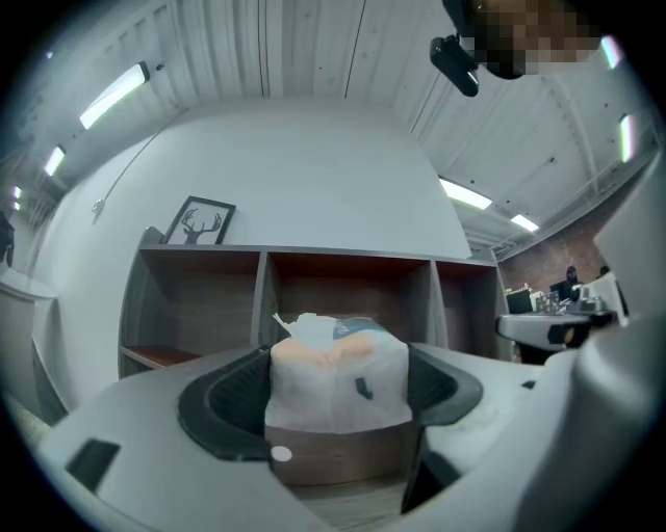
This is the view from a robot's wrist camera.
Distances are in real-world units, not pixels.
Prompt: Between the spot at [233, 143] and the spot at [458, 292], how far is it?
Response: 1.101 metres

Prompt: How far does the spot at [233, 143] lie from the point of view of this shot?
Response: 0.559 metres

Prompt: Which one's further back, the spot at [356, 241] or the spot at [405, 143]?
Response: the spot at [405, 143]

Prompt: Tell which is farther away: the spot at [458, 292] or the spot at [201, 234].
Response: the spot at [458, 292]

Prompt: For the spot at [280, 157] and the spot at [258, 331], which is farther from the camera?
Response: the spot at [280, 157]

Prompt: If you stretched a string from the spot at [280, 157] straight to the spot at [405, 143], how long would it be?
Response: 0.720 metres

